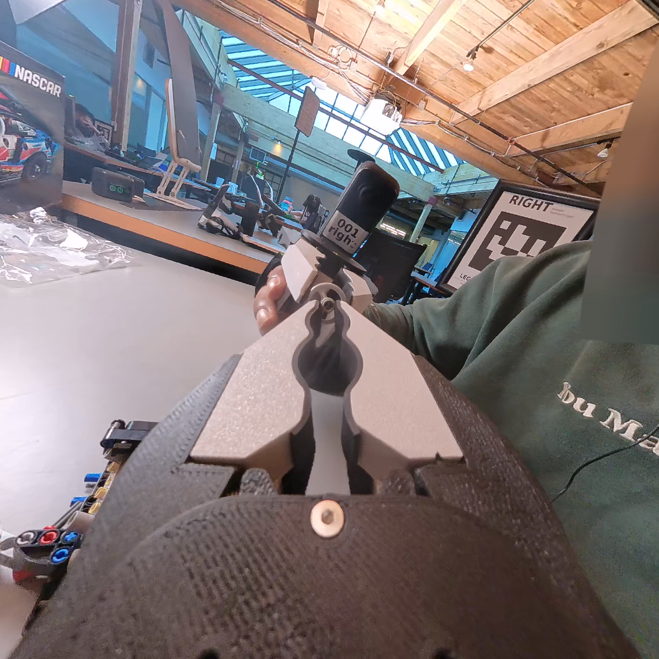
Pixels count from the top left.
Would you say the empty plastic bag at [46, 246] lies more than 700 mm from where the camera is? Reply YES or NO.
NO

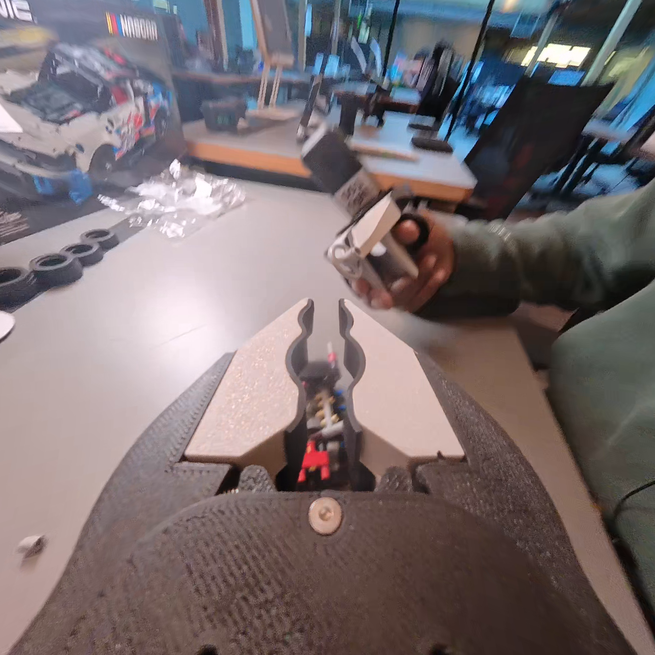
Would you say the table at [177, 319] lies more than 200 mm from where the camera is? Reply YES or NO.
YES

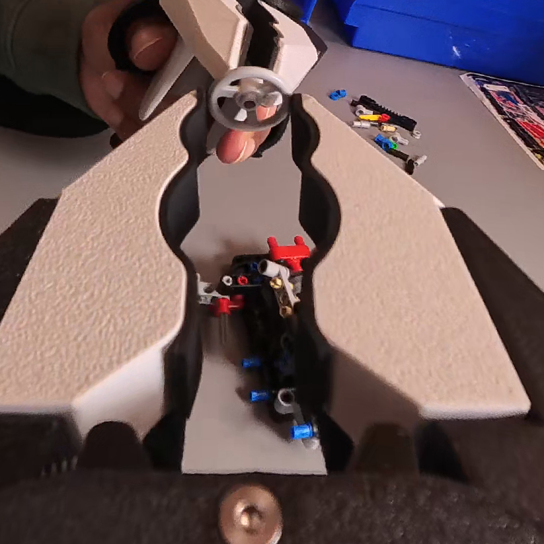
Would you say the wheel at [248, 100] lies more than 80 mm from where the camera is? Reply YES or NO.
YES

